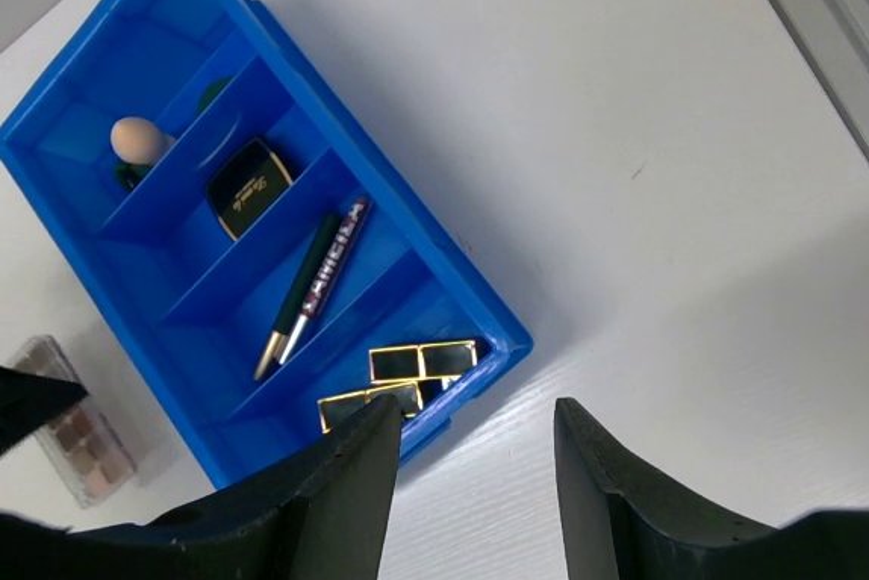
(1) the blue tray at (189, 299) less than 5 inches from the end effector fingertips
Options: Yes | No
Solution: No
